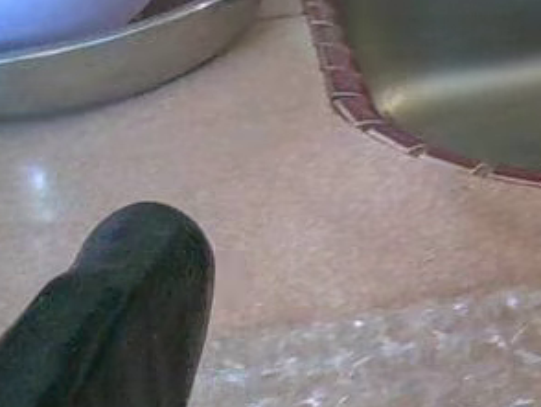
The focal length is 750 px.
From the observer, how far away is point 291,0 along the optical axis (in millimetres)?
320

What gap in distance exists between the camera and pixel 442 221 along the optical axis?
0.188m

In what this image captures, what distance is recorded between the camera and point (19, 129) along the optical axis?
262 millimetres

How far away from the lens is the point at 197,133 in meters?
0.243

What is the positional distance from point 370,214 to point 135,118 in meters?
0.098

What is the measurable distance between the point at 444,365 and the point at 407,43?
14.66 inches

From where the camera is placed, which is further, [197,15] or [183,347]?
[197,15]

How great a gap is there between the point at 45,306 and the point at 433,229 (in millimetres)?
127

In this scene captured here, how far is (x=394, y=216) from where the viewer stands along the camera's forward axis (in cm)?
19.4

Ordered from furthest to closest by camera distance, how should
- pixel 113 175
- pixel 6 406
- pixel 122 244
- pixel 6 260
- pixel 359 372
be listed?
pixel 113 175
pixel 6 260
pixel 359 372
pixel 122 244
pixel 6 406

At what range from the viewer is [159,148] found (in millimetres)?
240

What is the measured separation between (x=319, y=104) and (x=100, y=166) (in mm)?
71

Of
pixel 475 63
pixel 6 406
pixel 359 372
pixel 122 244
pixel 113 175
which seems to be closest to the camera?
pixel 6 406

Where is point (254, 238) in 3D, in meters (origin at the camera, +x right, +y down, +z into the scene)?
(-0.004, 0.009, 0.196)

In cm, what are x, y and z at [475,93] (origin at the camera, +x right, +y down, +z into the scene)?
(14.5, -7.8, 51.1)

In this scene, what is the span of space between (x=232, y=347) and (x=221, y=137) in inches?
3.65

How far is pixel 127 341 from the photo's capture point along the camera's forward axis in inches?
3.01

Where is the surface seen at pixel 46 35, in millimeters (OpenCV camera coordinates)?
(-71, -54, 255)

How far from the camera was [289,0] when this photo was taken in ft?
1.052

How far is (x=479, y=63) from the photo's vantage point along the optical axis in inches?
20.10

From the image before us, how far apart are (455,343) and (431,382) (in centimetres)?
1.2

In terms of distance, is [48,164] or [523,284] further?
[48,164]
